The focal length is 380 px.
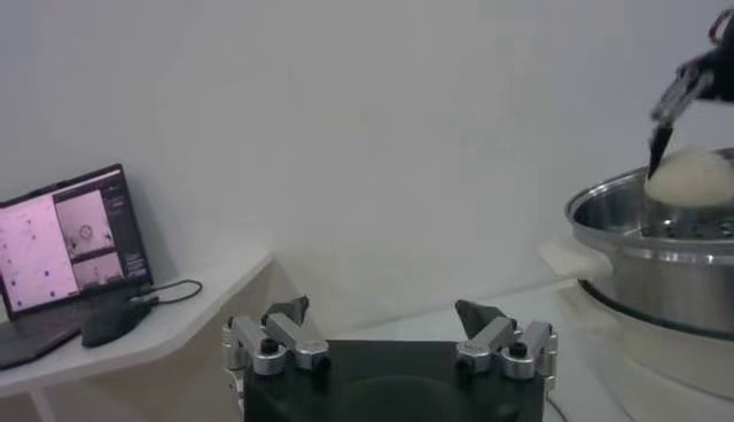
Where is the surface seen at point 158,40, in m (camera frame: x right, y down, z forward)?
(-0.400, -0.327, 0.712)

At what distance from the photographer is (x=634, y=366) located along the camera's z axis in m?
0.351

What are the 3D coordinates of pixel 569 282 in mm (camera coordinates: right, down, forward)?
(364, 127, 680)

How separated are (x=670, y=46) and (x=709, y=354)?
0.544 m

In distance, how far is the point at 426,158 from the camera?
2.285 ft

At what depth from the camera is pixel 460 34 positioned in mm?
648

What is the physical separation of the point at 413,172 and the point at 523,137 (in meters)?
0.204

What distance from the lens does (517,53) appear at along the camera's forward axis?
64.2cm

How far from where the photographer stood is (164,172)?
0.761 m

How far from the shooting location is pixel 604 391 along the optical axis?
0.426m

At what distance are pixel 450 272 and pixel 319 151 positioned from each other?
0.341 metres

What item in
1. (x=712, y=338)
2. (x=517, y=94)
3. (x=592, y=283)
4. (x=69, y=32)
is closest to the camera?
(x=712, y=338)

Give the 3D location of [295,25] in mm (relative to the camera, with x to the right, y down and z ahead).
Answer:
(-133, -337, 679)

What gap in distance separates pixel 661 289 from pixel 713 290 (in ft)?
0.106

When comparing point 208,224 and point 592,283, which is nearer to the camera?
point 592,283

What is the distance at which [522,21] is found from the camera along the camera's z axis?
0.630 m

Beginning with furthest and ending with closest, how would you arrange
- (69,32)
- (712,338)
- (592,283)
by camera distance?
1. (69,32)
2. (592,283)
3. (712,338)

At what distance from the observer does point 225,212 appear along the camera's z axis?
30.03 inches

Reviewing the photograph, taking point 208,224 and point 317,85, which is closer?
point 317,85

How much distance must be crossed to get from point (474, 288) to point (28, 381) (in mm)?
685

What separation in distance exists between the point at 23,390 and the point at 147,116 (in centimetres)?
49.6

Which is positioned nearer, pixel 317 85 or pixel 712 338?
pixel 712 338

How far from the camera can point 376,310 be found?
763 mm
